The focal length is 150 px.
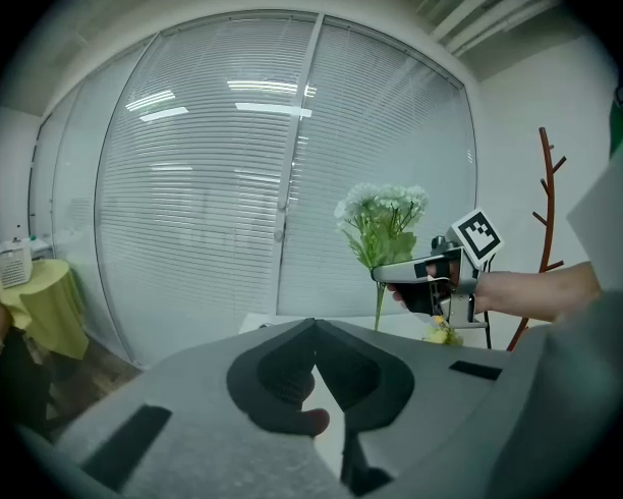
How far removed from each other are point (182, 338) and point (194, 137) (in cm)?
91.1

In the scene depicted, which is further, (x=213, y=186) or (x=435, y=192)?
(x=435, y=192)

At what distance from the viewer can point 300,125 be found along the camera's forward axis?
482mm

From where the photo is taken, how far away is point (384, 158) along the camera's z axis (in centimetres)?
54.8

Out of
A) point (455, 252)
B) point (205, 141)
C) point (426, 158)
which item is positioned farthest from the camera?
point (426, 158)

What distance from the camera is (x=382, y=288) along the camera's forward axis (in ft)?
0.707

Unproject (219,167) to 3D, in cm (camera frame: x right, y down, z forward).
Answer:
(-33.7, -29.6, 47.1)

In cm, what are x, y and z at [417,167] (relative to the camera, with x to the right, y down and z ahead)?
(49.3, -37.9, 57.2)

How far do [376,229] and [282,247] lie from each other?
0.407 metres

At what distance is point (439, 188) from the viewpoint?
0.605 m

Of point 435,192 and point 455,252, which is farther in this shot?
point 435,192

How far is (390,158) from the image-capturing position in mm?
551

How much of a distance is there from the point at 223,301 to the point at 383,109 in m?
1.093

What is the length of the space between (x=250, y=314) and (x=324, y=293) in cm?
31.1

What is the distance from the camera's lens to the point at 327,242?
0.586 metres

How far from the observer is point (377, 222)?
217 millimetres

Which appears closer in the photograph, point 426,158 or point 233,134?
point 233,134

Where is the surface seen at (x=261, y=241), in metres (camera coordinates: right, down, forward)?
(-0.185, -0.028, 0.549)

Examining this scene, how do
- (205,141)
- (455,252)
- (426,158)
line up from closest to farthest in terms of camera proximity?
(455,252)
(205,141)
(426,158)

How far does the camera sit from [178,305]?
1.809 feet

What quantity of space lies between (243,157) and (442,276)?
637 millimetres

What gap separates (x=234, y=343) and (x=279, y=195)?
1.691ft

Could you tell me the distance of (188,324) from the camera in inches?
22.57
